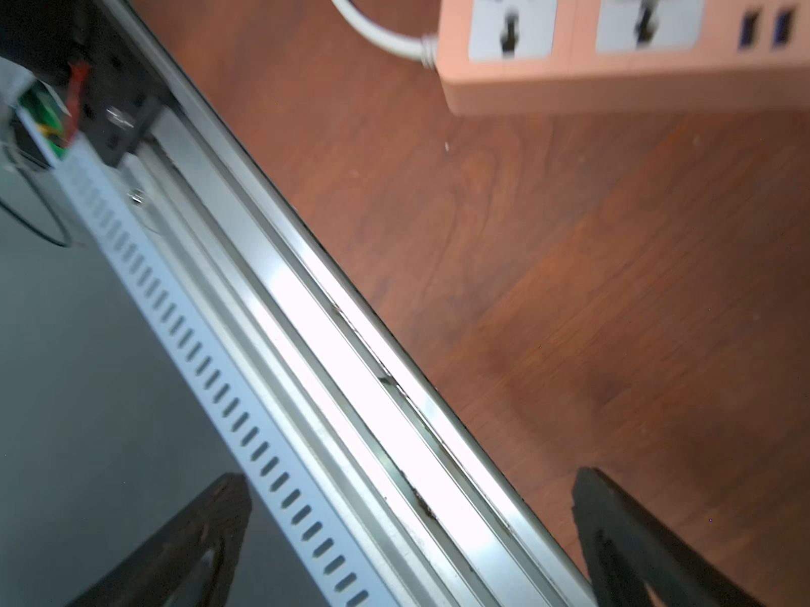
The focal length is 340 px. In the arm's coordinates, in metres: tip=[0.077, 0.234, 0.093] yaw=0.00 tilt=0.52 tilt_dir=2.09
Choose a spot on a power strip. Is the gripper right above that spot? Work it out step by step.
Power strip: at (528, 55)
Spot straight below the gripper: (462, 398)
Offset right in the picture ≈ 0.030 m
Offset up in the picture ≈ 0.144 m
Picture right, in the arm's axes = (cos(yaw), sin(yaw)) = (cos(0.00), sin(0.00)) = (1.000, 0.000)
Picture up, in the arm's axes = (-sin(yaw), cos(yaw)) = (0.000, 1.000)
Move = offset right × picture right + offset up × picture up = 0.030 × (1.000, 0.000) + 0.144 × (0.000, 1.000) = (0.030, 0.144) m
Target = tip + move = (0.077, 0.234) + (0.030, 0.144) = (0.107, 0.378) m
Distance to move = √(0.030² + 0.144²) = 0.147 m
Lined up (within 0.02 m)? 0.147 ≥ 0.02, so no
